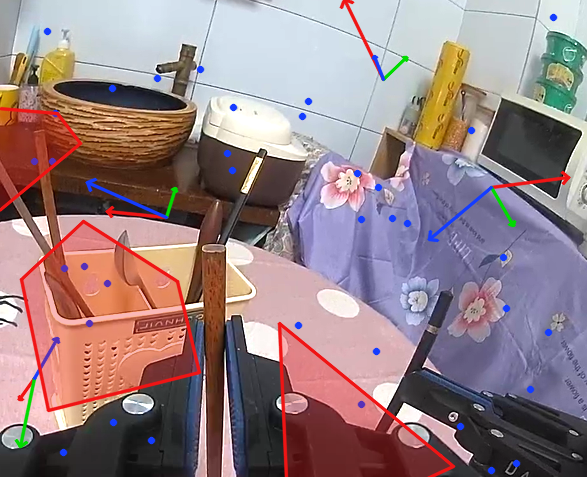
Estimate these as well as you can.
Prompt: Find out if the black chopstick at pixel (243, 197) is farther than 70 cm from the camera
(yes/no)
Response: no

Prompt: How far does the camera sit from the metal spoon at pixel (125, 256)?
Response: 26 cm

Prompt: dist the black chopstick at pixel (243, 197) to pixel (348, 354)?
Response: 29 cm

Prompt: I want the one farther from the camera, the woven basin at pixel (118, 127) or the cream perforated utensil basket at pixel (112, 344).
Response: the woven basin

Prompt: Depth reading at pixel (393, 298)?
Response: 95 cm

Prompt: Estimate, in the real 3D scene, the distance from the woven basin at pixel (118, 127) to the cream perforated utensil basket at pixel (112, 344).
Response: 61 cm

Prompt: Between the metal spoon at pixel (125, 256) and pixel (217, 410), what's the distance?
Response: 17 cm

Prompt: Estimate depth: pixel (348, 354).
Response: 50 cm

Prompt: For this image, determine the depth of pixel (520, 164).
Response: 93 cm

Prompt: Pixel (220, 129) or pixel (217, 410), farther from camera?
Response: pixel (220, 129)

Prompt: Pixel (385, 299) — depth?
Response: 91 cm

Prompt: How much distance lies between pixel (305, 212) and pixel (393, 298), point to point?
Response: 31 cm

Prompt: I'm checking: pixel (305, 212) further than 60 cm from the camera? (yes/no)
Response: yes

